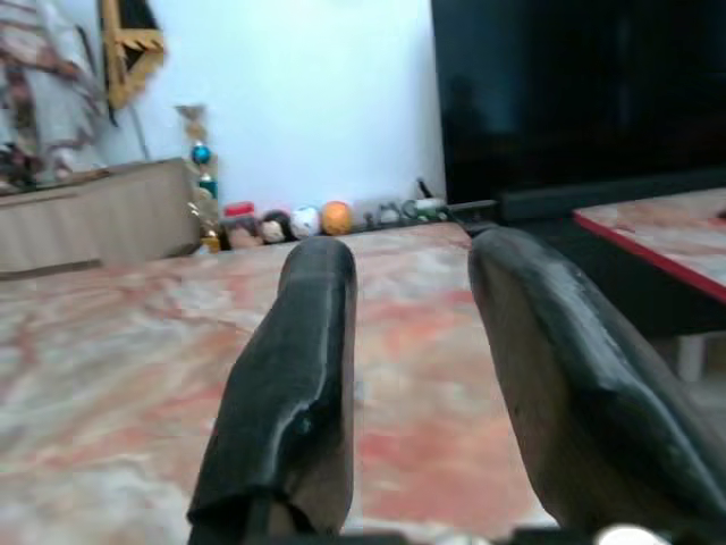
point <520, 284> camera distance (m): 0.075
depth reading for point <266, 216> (m): 1.565
Euclidean distance point <22, 166> to point <520, 284> (m): 1.442
point <454, 457> observed depth (m): 0.308
